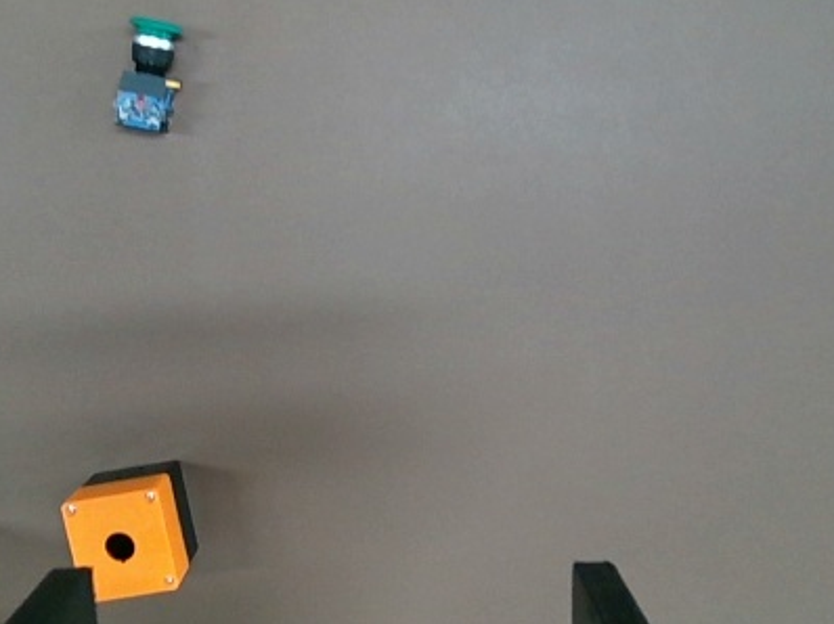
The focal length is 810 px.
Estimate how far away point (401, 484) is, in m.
0.64
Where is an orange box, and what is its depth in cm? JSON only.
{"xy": [128, 520], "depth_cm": 58.2}
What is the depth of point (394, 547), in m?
0.65
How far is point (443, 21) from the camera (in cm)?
59.5
